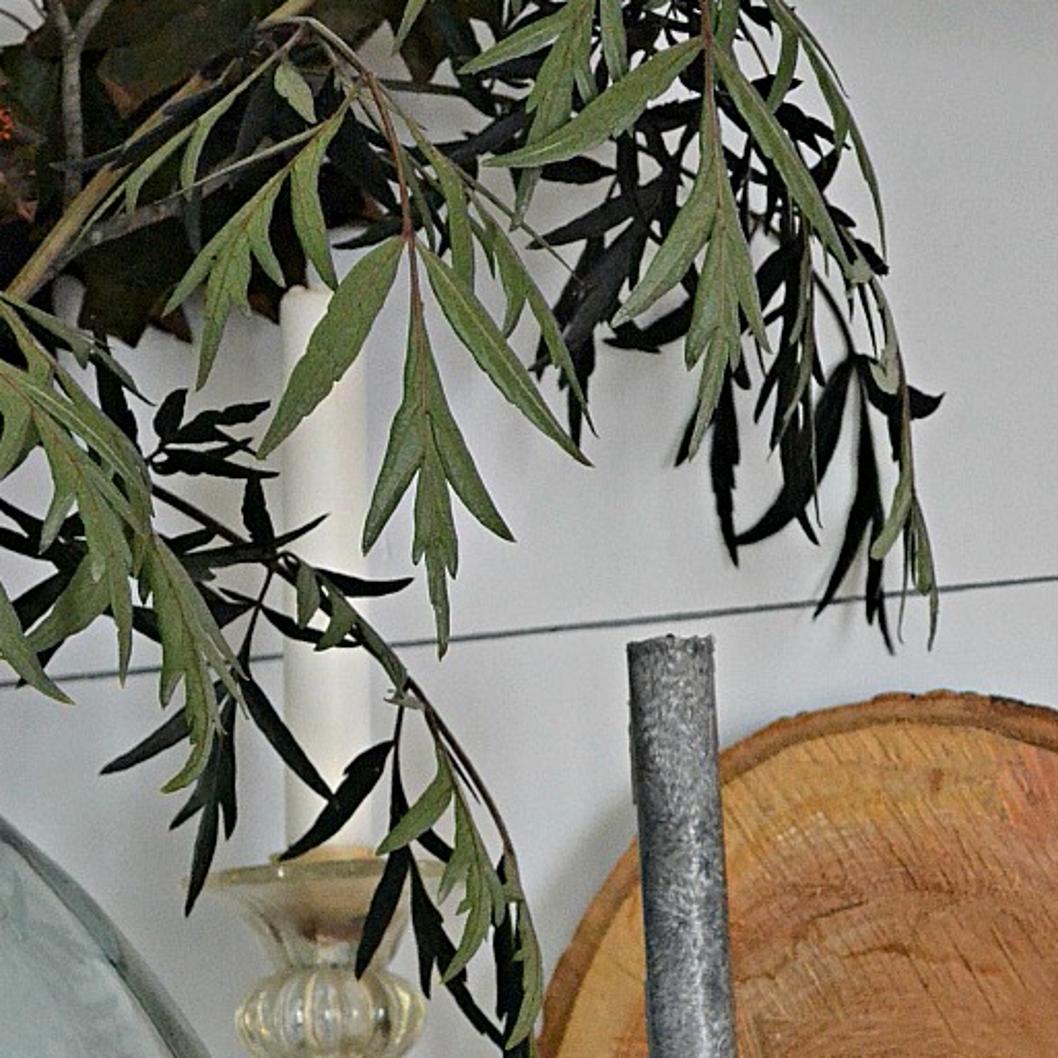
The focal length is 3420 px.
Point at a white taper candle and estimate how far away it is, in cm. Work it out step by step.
Location: (337, 549)
Endpoints: (320, 285), (337, 844)
Span in pixels = √((337 − 320)² + (844 − 285)²) = 559 px
Real span ≈ 16.5 cm
Depth = focal length × real span ÷ span in pixels = 3420 × 16.5 ÷ 559 = 100.9 cm
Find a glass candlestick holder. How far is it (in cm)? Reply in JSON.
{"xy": [322, 1005], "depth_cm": 99.3}
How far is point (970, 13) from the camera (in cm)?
106.5
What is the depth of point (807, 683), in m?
1.062
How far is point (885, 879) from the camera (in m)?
1.011
